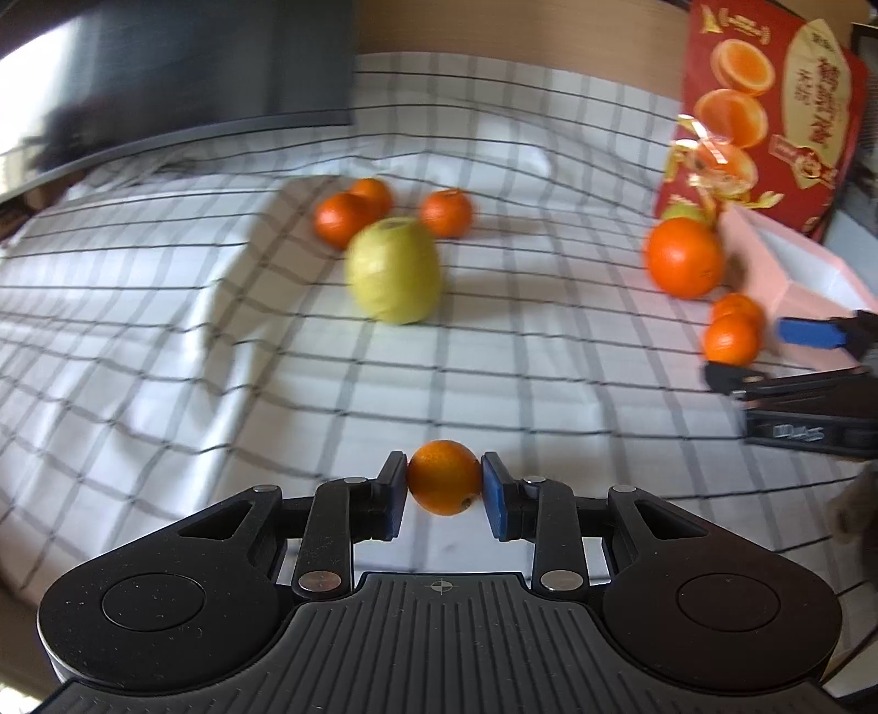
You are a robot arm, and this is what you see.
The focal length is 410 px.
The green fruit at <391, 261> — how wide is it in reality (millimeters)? 56 mm
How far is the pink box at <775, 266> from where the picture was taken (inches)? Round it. 10 in
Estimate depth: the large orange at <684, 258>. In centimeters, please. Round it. 27 cm
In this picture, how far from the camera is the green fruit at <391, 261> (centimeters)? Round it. 22 cm
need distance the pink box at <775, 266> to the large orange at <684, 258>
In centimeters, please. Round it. 9 cm
